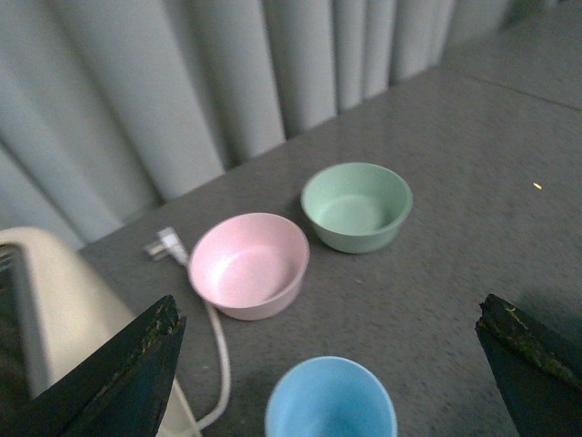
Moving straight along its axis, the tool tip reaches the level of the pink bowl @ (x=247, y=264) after 25.1 cm.
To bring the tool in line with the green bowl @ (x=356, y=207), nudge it right.
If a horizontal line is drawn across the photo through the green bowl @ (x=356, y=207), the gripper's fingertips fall below it.
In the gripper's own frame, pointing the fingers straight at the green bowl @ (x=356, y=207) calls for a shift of 7.2 cm right and 13.8 cm down.
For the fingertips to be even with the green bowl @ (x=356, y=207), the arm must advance 32.3 cm.
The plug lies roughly 34.5 cm from the fingertips.
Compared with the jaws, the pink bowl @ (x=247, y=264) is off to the left.
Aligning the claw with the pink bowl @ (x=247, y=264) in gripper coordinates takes 5.6 cm left and 17.3 cm down.
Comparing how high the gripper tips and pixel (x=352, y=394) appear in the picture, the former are higher.
